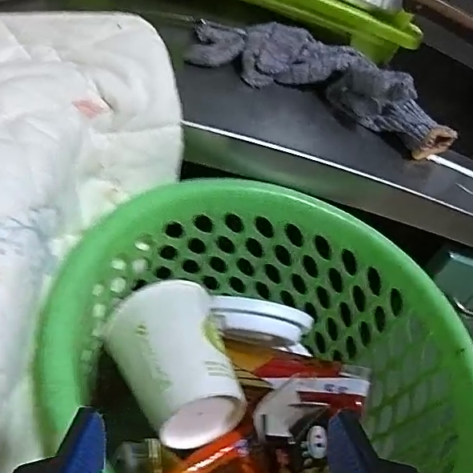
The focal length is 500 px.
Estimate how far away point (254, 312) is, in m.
0.33
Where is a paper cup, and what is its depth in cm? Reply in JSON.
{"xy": [173, 361], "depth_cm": 27.0}
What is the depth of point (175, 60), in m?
0.35
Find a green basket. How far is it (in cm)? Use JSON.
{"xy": [461, 353], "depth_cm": 30.2}
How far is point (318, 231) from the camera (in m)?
0.35
